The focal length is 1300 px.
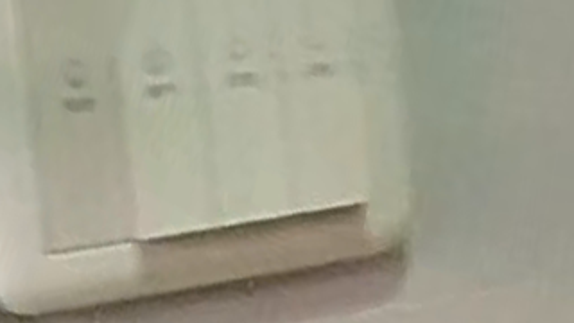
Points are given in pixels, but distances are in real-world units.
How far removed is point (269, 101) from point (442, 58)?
4.2 centimetres

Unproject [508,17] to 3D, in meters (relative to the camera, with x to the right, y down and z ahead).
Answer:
(0.047, -0.031, 0.277)

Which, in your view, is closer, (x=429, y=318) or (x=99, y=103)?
(x=99, y=103)

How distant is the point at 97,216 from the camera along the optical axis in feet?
0.791

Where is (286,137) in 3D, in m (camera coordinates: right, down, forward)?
(0.000, -0.005, 0.248)

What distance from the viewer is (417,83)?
0.263m

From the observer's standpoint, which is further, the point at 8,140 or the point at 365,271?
the point at 365,271

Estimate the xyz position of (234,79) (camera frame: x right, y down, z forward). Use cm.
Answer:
(-1.0, -1.5, 24.4)

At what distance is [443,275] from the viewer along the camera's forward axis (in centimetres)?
27.6

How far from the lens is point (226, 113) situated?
244mm

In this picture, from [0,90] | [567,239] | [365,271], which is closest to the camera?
[0,90]

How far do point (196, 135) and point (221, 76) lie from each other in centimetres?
1.2

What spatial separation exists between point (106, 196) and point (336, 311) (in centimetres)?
5.7

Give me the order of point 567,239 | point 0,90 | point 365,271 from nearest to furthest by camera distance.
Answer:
1. point 0,90
2. point 365,271
3. point 567,239

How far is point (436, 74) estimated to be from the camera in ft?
0.876

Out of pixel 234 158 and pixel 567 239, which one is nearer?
pixel 234 158

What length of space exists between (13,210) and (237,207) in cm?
4.2

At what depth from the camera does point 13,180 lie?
23.7cm

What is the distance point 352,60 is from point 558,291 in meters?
0.079

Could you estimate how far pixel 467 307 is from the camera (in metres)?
0.283

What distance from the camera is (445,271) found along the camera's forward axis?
0.907 feet

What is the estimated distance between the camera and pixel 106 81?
23.5 cm
